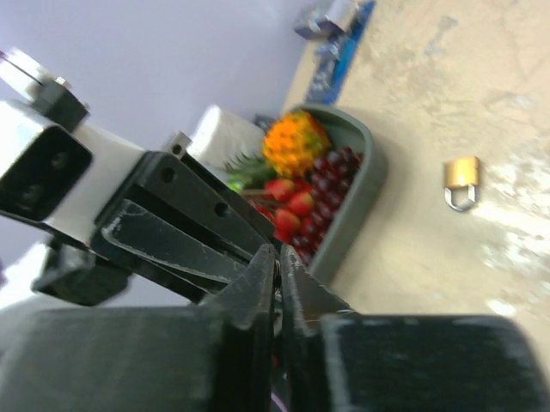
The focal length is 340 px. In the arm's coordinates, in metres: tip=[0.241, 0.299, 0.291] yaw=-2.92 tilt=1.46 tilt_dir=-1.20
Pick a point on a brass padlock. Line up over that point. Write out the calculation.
Brass padlock: at (461, 172)
Going straight down, the gripper lands at: (524, 324)
Error right in the picture: about -0.006 m
Error up in the picture: about 0.160 m
Picture right, in the arm's axes = (cos(yaw), sin(yaw)) = (cos(-2.92), sin(-2.92)) = (-0.976, -0.220)
Picture up, in the arm's axes = (-sin(yaw), cos(yaw)) = (0.220, -0.976)
Move = error right * picture right + error up * picture up = -0.006 * (-0.976, -0.220) + 0.160 * (0.220, -0.976) = (0.041, -0.155) m
Goal = tip + move = (0.241, 0.299) + (0.041, -0.155) = (0.282, 0.144) m
Length of the move = sqrt(0.041^2 + (-0.155)^2) = 0.160 m
Lined up already (within 0.02 m)? 0.160 >= 0.02, so no
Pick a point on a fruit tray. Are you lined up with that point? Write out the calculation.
Fruit tray: at (331, 259)
Going straight down, the gripper lands at: (524, 324)
Error right in the picture: about -0.190 m
Error up in the picture: about 0.111 m
Picture right, in the arm's axes = (cos(yaw), sin(yaw)) = (cos(-2.92), sin(-2.92)) = (-0.976, -0.220)
Picture up, in the arm's axes = (-sin(yaw), cos(yaw)) = (0.220, -0.976)
Move = error right * picture right + error up * picture up = -0.190 * (-0.976, -0.220) + 0.111 * (0.220, -0.976) = (0.210, -0.067) m
Goal = tip + move = (0.241, 0.299) + (0.210, -0.067) = (0.451, 0.232) m
Length of the move = sqrt(0.210^2 + (-0.067)^2) = 0.220 m
Lined up (within 0.02 m)? 0.220 >= 0.02, so no
